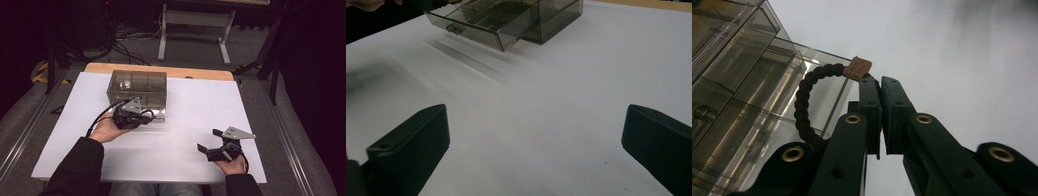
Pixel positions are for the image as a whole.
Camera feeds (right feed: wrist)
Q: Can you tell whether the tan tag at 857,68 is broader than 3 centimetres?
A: Nope.
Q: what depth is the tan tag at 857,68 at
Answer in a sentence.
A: The camera sees the tan tag at 857,68 at a depth of 10.2 centimetres.
